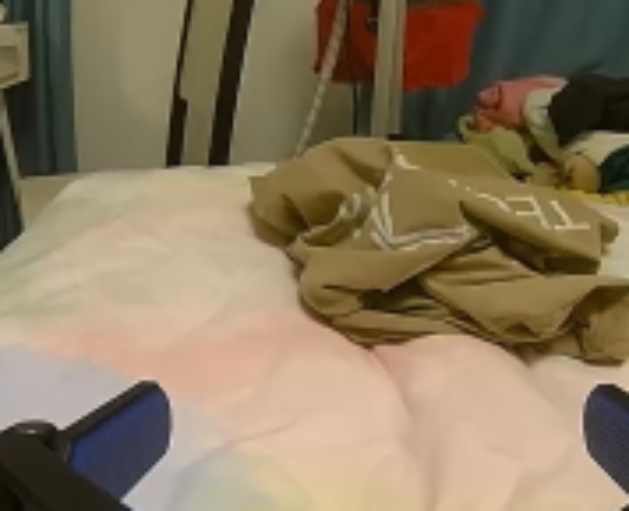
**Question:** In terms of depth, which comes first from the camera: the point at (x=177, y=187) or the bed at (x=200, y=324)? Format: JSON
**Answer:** {"estimate": "bed at (x=200, y=324)"}

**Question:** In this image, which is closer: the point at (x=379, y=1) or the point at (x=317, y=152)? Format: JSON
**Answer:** {"estimate": "point at (x=317, y=152)"}

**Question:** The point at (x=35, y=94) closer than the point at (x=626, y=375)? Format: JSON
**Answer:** {"estimate": false}

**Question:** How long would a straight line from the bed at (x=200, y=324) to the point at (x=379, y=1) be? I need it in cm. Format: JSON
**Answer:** {"estimate_cm": 87.0}

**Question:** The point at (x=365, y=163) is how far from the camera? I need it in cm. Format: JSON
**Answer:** {"estimate_cm": 52.5}

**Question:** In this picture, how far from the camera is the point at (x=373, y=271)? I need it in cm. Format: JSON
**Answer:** {"estimate_cm": 45.9}

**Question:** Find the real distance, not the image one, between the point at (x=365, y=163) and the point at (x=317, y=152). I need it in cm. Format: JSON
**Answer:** {"estimate_cm": 4.9}

